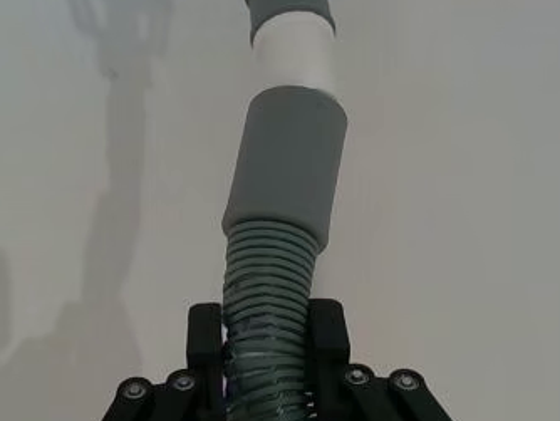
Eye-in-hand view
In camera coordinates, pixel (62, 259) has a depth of thirty centimetres.
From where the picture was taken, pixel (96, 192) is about thirty-three centimetres away.
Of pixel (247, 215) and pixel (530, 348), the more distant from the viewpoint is pixel (530, 348).
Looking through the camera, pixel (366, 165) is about forty-nine centimetres away.
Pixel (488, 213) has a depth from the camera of forty-six centimetres.
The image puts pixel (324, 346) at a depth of fifteen centimetres.
